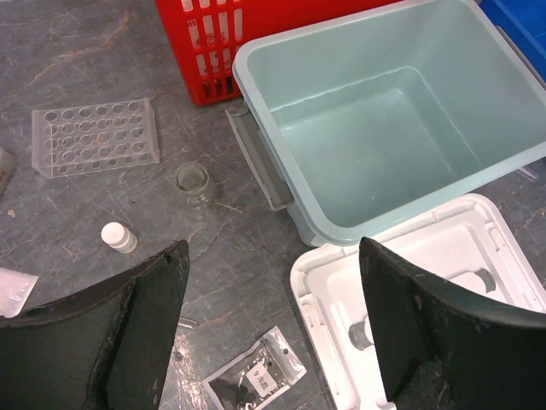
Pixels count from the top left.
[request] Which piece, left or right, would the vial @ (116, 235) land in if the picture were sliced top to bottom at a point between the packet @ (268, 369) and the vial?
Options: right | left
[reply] left
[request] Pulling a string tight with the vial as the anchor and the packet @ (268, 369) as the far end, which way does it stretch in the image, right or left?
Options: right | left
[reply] right
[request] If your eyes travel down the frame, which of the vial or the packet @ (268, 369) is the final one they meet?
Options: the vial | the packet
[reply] the packet
